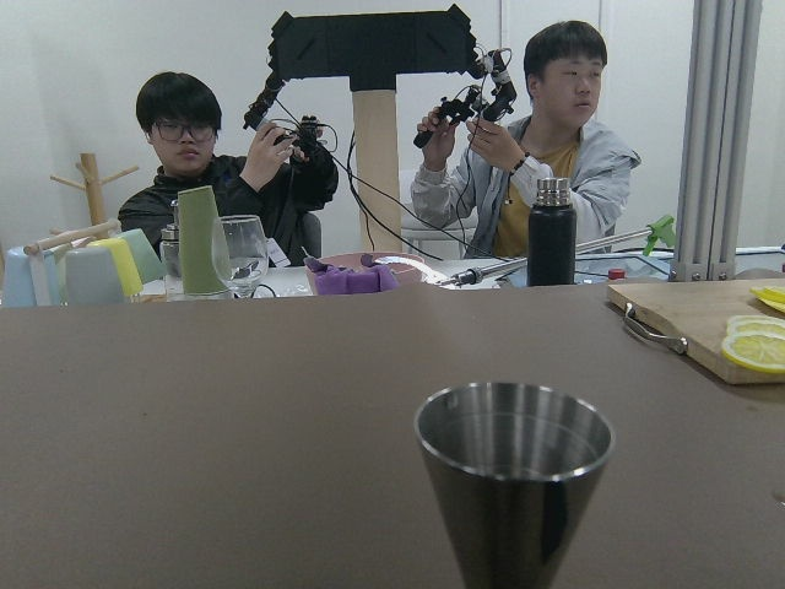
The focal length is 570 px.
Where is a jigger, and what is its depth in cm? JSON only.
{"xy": [516, 454], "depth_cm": 15.5}
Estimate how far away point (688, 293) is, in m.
0.593
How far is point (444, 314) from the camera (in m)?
0.616
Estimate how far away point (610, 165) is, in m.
1.446
